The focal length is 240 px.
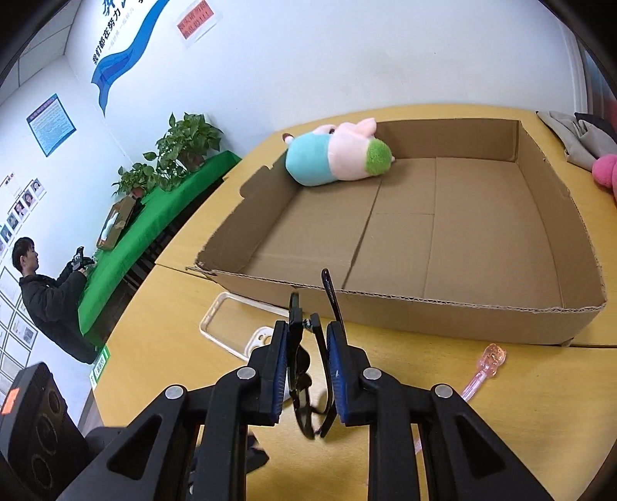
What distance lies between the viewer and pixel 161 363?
12.11 inches

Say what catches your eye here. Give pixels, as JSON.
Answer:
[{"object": "blue wave wall banner", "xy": [133, 54]}]

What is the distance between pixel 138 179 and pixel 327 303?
2.18m

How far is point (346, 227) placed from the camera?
1.051 ft

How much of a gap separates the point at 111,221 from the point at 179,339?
123.7cm

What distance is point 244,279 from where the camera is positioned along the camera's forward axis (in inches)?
9.11

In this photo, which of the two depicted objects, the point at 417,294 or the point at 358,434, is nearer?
the point at 358,434

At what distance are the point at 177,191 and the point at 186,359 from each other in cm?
100.4

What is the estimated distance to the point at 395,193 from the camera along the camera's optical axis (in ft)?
1.07

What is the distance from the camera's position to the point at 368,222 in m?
0.31

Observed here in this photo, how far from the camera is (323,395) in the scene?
0.639 ft

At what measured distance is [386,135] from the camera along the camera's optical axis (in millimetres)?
359

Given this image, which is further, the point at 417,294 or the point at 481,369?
the point at 417,294

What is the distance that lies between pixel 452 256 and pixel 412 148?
0.24m

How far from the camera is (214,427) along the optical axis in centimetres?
4.9

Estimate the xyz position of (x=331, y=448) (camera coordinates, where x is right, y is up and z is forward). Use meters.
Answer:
(0.022, -0.156, 0.159)

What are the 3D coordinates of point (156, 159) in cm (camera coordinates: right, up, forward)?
(-87.5, 62.9, 108.8)

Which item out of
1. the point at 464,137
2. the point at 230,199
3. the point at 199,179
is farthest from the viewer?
the point at 199,179
